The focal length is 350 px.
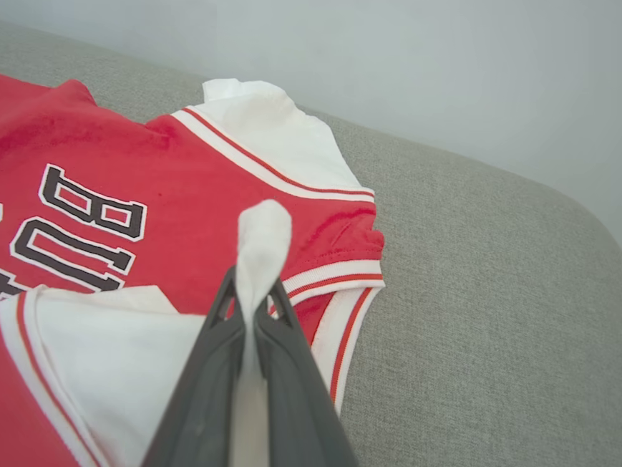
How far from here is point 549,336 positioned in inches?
9.42

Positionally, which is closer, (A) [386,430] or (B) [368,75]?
(A) [386,430]

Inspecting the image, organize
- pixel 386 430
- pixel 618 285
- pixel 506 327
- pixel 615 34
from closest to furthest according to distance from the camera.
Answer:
pixel 386 430 < pixel 506 327 < pixel 618 285 < pixel 615 34

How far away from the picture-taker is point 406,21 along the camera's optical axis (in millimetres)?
428

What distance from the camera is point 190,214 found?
20.3 centimetres

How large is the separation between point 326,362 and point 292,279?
4.6 centimetres

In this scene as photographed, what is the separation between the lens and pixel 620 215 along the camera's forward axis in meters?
0.556

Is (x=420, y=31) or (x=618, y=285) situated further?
(x=420, y=31)

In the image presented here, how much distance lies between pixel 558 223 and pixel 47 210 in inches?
15.83

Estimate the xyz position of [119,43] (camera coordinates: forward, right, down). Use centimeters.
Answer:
(48.3, -27.2, -27.3)

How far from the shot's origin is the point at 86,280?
0.158m

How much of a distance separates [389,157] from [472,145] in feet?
0.814

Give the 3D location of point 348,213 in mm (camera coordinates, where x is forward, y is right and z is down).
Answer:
(228, 23, -13)

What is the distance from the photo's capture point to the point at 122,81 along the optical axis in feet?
0.946

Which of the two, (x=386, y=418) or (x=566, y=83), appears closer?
(x=386, y=418)

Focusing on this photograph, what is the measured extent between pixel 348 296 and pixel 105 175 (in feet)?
0.531

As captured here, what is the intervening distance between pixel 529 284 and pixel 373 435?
0.564 feet

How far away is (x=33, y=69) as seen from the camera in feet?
0.867

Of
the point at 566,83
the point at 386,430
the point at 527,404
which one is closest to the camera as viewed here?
the point at 386,430

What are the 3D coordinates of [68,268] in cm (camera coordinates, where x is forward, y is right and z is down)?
(15.8, -12.1, 1.7)

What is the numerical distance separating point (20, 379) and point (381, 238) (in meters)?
0.193

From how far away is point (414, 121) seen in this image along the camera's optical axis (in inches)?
19.87

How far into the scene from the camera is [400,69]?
46.3 centimetres
